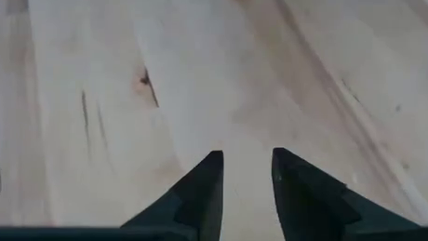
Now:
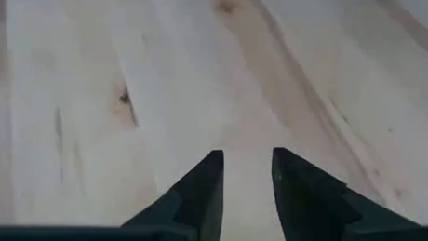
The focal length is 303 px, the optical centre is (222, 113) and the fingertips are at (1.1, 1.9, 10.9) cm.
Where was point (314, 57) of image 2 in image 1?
[324, 38]
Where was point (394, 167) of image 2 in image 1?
[402, 140]
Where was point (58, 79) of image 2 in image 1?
[82, 63]
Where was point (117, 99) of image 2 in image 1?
[138, 80]
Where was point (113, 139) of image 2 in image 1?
[136, 119]
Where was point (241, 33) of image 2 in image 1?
[254, 18]
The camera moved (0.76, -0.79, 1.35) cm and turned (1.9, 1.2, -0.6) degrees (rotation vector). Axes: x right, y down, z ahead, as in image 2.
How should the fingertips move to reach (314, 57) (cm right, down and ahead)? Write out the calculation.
Same point in image 1: (324, 38)
Lens distortion: small
With the camera's turn undone = (324, 38) rotated by (-1.9, -1.2, 0.6) degrees = (317, 50)
Parallax in y = 50 − 57 = -7 px, too small to triangulate
Estimated depth ≈ 23.4 cm
Right of the camera = (x − centre x) × depth / focal length = (314 − 222) × 23.4 / 303 = 7.1 cm
Down from the camera = (y − centre y) × depth / focal length = (57 − 113) × 23.4 / 303 = -4.3 cm
Offset = (right, down, depth) − fingertips = (7.1, -4.3, 23.4) − (1.1, 1.9, 10.9) = (6.0, -6.2, 12.5) cm
Is that point where the fingertips would close? no
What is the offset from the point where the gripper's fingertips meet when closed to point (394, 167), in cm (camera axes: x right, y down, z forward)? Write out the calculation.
Same point in image 1: (402, 140)
Lens distortion: small
With the camera's turn undone = (402, 140) rotated by (-1.9, -1.2, 0.6) degrees = (394, 152)
Parallax in y = 152 − 167 = -15 px
Pixels from centre = 152 − 113 = 39 px
Depth = (focal length × move down − pixels from centre × move ahead) / parallax = (303 × (-0.79) − 39 × 1.35) / (-15) = (-239.37 − 52.65) / (-15) = -292.02 / (-15) = 19.5 cm
Right of the camera = (x − centre x) × depth / focal length = (394 − 222) × 19.5 / 303 = 11.1 cm
Down from the camera = (y − centre y) × depth / focal length = (167 − 113) × 19.5 / 303 = 3.5 cm
Offset = (right, down, depth) − fingertips = (11.1, 3.5, 19.5) − (1.1, 1.9, 10.9) = (10.0, 1.6, 8.6) cm
Is that point where the fingertips would close? no
